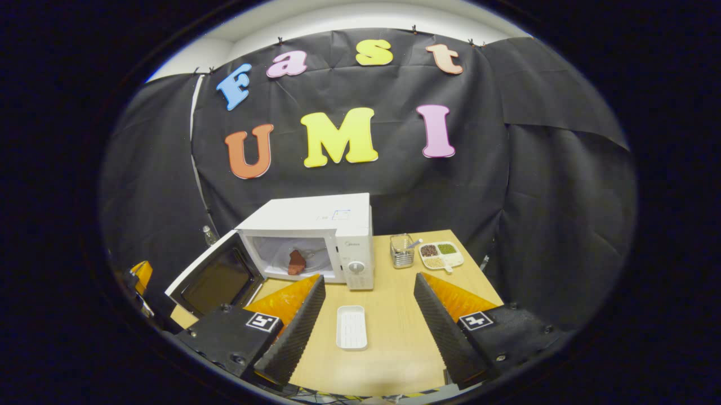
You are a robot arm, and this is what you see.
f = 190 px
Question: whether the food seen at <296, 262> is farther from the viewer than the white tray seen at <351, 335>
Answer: Yes

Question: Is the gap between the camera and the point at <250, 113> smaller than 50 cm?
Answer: No

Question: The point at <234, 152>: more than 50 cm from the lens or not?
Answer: Yes

